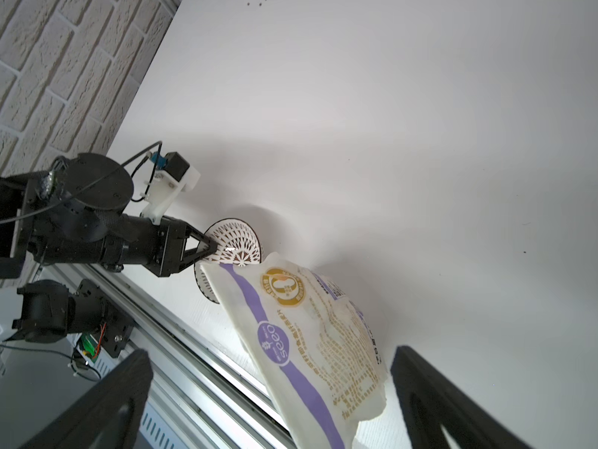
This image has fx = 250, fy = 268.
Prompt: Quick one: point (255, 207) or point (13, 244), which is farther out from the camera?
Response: point (255, 207)

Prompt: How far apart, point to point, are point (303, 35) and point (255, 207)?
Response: 33.5 centimetres

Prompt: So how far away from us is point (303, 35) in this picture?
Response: 49.3 centimetres

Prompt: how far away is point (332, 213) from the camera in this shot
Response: 37.9 centimetres

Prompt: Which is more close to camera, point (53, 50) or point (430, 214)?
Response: point (430, 214)

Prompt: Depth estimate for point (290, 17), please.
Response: 51.9 centimetres

